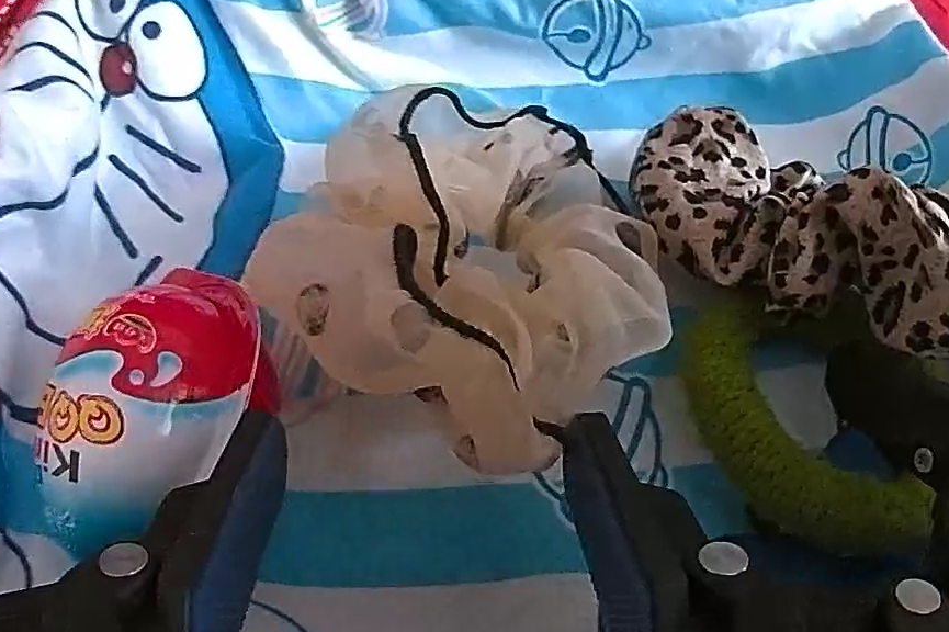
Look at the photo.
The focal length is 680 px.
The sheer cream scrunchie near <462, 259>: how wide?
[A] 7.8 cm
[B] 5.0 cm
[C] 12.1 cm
A
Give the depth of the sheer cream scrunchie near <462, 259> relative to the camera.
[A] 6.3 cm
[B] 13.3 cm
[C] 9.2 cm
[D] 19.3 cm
B
